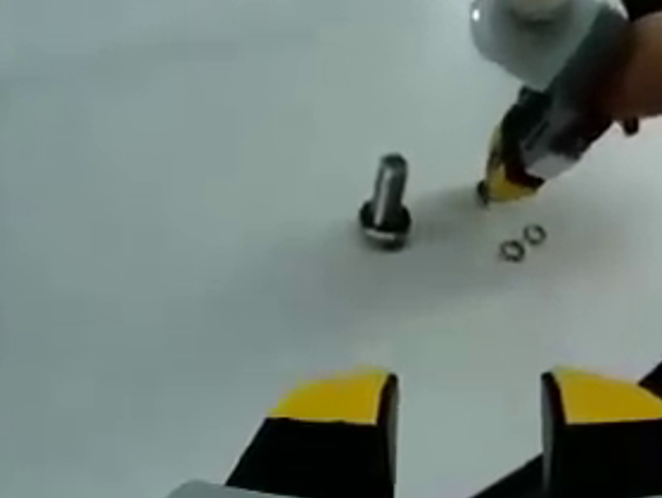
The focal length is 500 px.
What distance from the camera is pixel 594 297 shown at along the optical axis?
12.93 inches

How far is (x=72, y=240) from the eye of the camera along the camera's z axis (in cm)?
33.9

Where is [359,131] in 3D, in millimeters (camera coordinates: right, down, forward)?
(24, -102, 432)

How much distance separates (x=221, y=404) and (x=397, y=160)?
184 mm

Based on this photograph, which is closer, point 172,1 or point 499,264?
point 499,264

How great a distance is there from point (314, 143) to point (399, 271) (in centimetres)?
14.2

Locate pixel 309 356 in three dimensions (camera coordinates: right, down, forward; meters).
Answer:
(-0.015, 0.065, 0.298)

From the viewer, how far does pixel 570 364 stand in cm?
29.6

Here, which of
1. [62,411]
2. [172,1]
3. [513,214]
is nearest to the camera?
[62,411]

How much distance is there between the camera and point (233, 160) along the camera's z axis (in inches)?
15.72

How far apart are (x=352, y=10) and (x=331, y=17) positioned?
0.120 ft

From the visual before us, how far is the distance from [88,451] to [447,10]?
2.103 feet

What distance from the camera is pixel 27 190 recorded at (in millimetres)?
363

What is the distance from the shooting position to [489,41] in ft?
0.80

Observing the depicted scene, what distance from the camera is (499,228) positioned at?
14.47 inches

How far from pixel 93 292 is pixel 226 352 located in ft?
0.34

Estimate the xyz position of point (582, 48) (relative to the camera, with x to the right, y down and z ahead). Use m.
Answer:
(0.129, -0.103, 0.223)

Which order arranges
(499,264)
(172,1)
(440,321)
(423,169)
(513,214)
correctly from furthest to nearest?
(172,1) > (423,169) > (513,214) > (499,264) > (440,321)

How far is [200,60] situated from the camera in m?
0.49

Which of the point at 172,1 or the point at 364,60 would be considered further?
the point at 172,1

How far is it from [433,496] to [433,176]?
25.2 centimetres

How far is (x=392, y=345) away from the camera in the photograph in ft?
1.00
